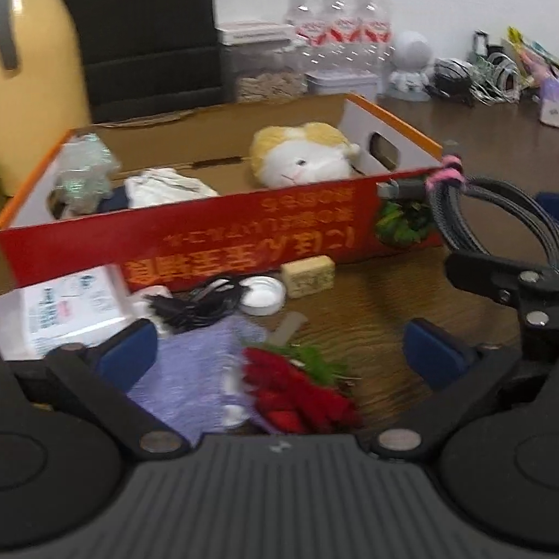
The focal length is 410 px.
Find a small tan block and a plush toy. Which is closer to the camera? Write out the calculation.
Small tan block: pixel (304, 277), depth: about 26.1 cm
Plush toy: pixel (306, 153), depth: about 33.3 cm
Comparison: 26.1 < 33.3
Closer: small tan block
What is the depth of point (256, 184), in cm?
41.7
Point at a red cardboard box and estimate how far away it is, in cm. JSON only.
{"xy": [252, 228], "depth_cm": 25.7}
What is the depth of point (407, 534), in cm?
3.9
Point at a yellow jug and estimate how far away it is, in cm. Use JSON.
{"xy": [27, 55], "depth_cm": 35.2}
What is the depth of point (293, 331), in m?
0.234
